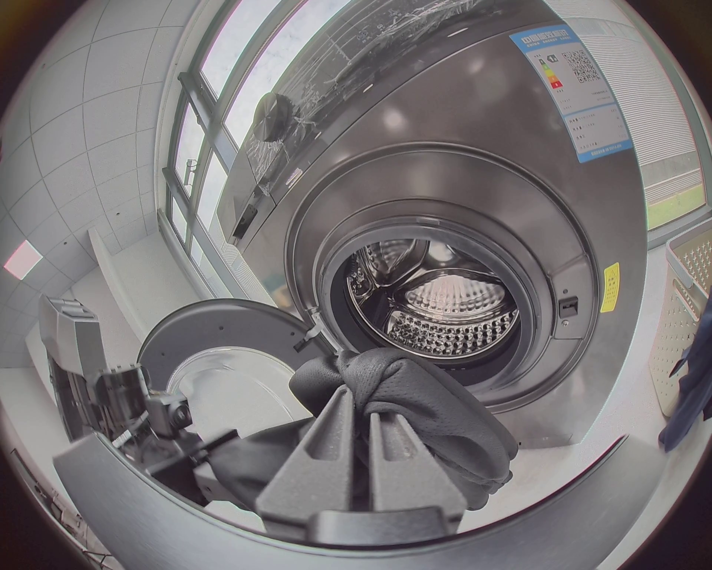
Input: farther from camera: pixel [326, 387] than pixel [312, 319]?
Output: No
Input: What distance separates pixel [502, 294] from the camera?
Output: 0.446 meters
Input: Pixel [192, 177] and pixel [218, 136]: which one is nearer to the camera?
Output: Pixel [218, 136]
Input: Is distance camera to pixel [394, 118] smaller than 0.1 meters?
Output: No
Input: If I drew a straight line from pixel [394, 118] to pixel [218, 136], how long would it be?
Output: 1.839 meters
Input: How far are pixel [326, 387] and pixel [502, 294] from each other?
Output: 0.542 meters
